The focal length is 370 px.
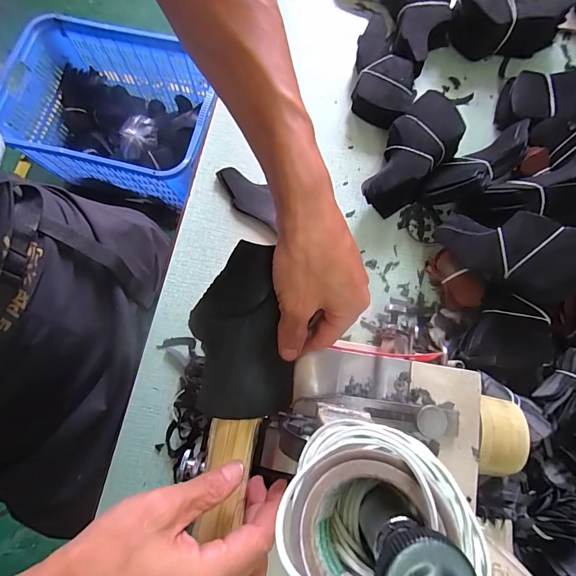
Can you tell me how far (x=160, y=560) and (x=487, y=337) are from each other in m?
0.368

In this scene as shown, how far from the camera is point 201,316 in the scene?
286mm

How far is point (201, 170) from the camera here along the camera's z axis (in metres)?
0.502

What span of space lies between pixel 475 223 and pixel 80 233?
1.446 feet

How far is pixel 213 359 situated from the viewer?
295 millimetres

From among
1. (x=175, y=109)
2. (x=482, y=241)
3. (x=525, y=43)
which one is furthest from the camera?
(x=175, y=109)

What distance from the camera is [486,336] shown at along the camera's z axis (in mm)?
405

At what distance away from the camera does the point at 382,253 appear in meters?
0.478

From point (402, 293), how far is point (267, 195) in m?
0.215

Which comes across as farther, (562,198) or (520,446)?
(562,198)

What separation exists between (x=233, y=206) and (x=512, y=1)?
46.4 centimetres

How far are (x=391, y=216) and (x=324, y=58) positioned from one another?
1.226ft

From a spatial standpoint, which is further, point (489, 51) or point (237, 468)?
point (489, 51)

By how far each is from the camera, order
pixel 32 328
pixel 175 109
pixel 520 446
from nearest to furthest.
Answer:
pixel 520 446 < pixel 32 328 < pixel 175 109

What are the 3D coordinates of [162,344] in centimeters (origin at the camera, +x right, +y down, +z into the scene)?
(-15.4, 7.0, 44.9)

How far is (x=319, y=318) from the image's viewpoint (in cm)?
28.7

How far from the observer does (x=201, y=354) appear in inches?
17.51

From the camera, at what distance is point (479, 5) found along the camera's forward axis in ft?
1.619

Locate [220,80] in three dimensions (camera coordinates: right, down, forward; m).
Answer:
(-0.047, -0.143, 0.256)

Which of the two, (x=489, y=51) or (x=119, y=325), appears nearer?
(x=119, y=325)

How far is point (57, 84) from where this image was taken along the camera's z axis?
1.185 metres

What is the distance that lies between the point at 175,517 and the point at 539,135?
582 mm

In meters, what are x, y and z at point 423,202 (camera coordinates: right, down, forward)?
(0.179, -0.113, 0.484)
